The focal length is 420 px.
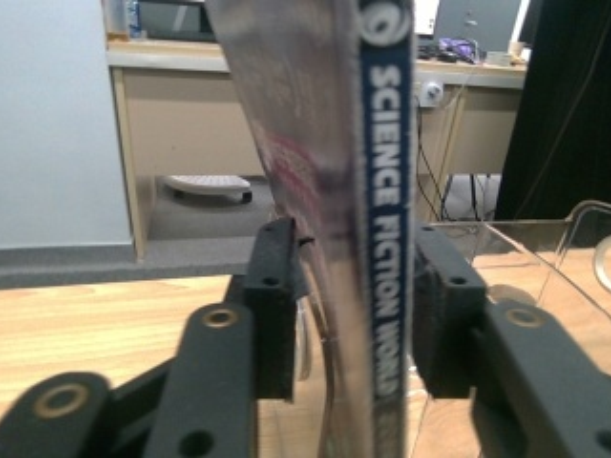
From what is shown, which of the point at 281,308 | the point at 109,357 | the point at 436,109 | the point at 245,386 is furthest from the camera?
the point at 436,109

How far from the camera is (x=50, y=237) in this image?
141.3cm

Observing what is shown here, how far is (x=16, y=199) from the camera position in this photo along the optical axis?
1334 millimetres

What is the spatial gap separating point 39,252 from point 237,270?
683 millimetres

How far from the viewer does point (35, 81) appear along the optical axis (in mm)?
1191

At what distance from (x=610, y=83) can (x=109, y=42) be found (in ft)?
4.845

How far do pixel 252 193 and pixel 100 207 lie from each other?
81.5 cm

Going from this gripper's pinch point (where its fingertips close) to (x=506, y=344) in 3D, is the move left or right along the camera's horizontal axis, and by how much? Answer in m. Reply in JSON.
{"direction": "right", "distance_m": 0.023}

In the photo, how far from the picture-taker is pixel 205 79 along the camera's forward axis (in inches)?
50.95

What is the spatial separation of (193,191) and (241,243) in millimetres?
413

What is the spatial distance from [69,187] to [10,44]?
0.437m

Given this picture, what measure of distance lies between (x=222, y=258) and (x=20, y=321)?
120.1 cm

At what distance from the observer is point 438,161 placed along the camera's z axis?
164.2 centimetres

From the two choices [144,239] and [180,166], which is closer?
[180,166]

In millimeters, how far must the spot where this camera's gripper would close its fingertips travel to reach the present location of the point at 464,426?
246

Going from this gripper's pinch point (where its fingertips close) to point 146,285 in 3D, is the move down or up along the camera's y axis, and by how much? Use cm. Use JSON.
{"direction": "down", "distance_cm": 4.7}

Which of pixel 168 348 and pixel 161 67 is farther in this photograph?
pixel 161 67

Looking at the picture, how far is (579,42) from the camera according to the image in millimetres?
1218

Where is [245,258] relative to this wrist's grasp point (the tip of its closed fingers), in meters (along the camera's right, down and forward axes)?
(-0.234, 0.103, 1.439)

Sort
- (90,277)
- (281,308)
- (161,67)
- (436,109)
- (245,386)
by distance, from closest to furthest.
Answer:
(245,386) → (281,308) → (161,67) → (90,277) → (436,109)

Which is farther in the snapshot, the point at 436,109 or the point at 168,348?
the point at 436,109

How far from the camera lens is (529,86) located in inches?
53.42

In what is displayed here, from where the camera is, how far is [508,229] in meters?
0.317

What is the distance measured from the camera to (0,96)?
119.3 cm

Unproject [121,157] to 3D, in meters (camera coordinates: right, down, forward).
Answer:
(-0.603, -0.234, 1.347)

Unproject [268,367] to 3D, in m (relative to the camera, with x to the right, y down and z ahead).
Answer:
(-0.007, 0.027, 0.079)

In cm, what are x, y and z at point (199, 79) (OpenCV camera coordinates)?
(-33.1, -46.9, 129.1)
